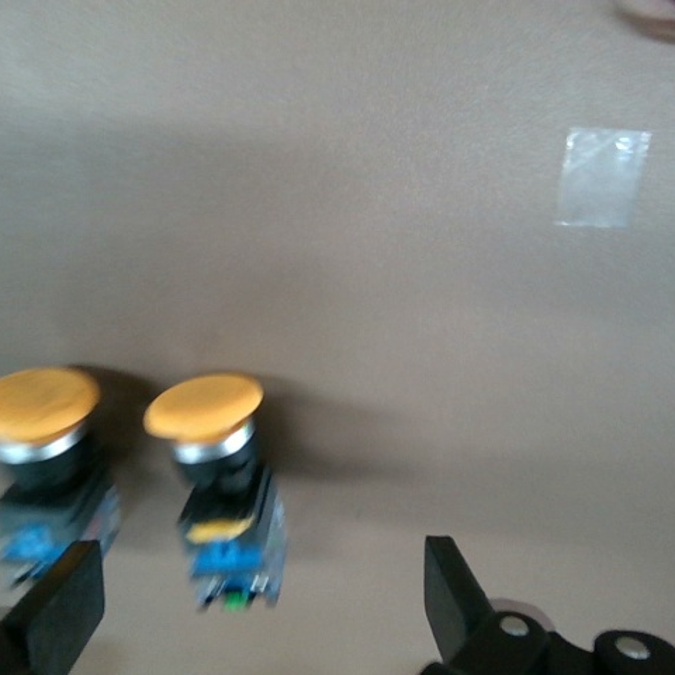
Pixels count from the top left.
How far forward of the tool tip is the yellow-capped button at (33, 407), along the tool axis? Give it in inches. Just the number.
0.7

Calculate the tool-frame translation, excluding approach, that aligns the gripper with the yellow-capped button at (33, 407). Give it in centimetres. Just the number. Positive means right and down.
-7.8, -4.0

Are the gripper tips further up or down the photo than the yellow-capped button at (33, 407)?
down

